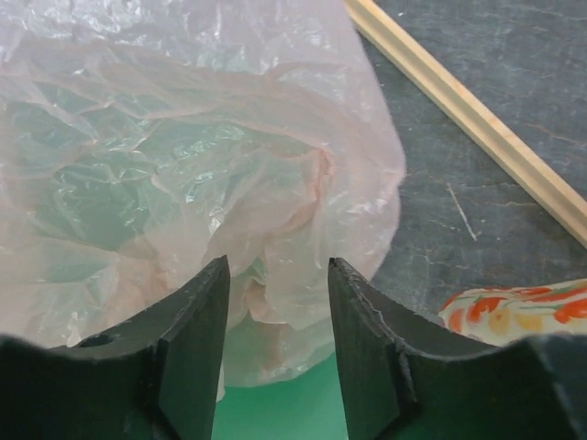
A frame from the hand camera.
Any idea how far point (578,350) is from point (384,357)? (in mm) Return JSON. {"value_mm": 40}
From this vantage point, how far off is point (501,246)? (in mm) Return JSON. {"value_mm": 437}
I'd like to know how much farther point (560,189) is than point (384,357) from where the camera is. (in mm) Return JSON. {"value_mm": 333}
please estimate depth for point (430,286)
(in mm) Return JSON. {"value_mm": 431}
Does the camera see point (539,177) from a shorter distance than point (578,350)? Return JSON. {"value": false}
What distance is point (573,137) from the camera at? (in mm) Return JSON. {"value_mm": 456}
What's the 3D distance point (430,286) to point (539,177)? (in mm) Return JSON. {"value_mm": 158}
